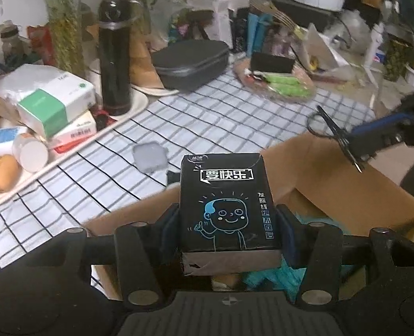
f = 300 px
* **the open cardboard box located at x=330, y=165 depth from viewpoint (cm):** 30.7
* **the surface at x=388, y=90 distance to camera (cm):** 124.1
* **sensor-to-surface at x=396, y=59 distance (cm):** 127.7
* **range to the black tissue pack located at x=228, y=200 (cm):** 14.8
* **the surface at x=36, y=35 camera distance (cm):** 76.7
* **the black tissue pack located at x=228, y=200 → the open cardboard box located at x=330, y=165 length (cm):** 20.5
